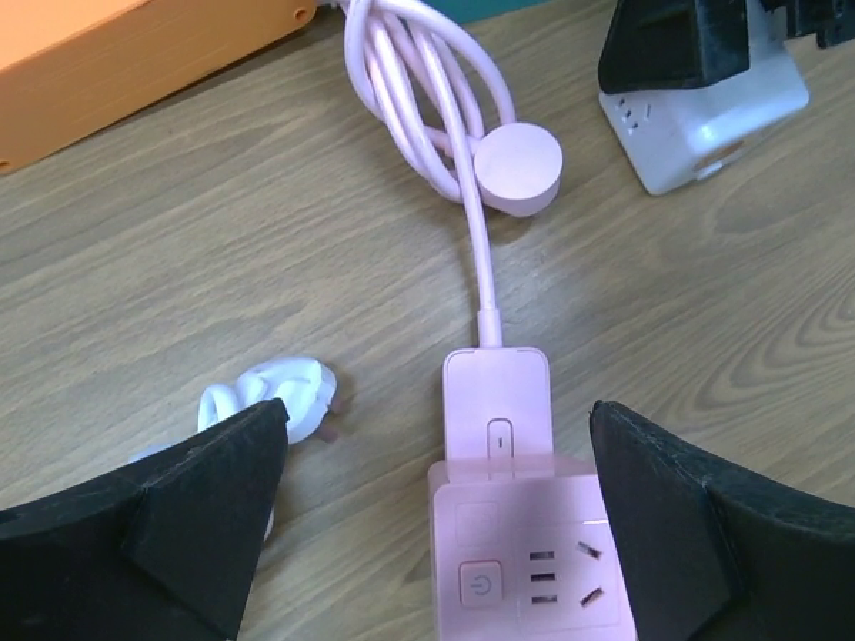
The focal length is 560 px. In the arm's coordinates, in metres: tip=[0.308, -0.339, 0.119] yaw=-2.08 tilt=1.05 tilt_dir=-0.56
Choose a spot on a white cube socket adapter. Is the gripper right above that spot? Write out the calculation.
White cube socket adapter: at (680, 136)
Spot straight below the gripper: (427, 422)
Offset right in the picture ≈ 0.100 m
Offset up in the picture ≈ 0.113 m
Picture right, in the arm's axes = (cos(yaw), sin(yaw)) = (cos(-2.08), sin(-2.08)) = (-0.487, -0.873)
Picture up, in the arm's axes = (-sin(yaw), cos(yaw)) = (0.873, -0.487)
Move = offset right · picture right + offset up · picture up = 0.100 · (-0.487, -0.873) + 0.113 · (0.873, -0.487) = (0.050, -0.142) m
Target = tip + move = (0.308, -0.339) + (0.050, -0.142) = (0.358, -0.481) m
Length of the move = √(0.050² + (-0.142)²) = 0.151 m
Lined up (within 0.02 m)? 0.151 ≥ 0.02, so no
